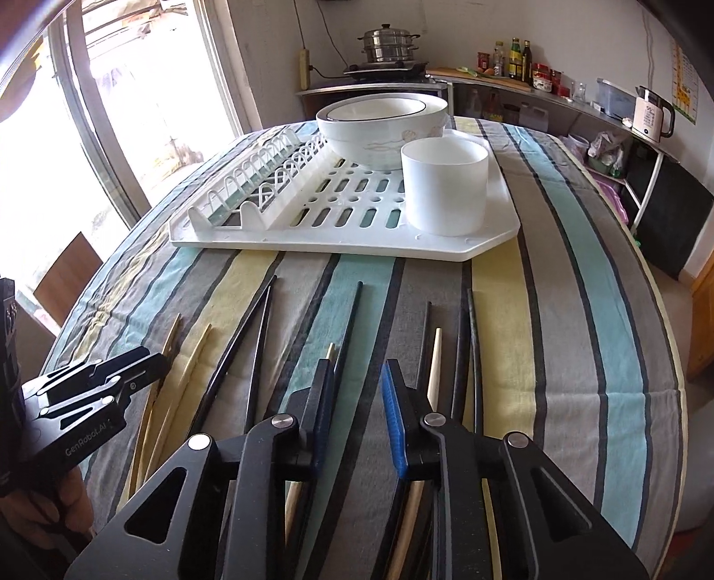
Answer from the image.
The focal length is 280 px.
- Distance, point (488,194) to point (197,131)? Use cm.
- Close to 310.6 cm.
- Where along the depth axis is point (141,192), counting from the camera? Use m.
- It's roughly 0.730 m from the lens.
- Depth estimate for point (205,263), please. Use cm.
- The camera is 24.7 cm from point (205,263).
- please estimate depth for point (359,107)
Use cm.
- 29.6 cm from the camera.
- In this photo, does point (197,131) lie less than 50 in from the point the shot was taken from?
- No.
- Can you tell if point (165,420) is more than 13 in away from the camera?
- No.
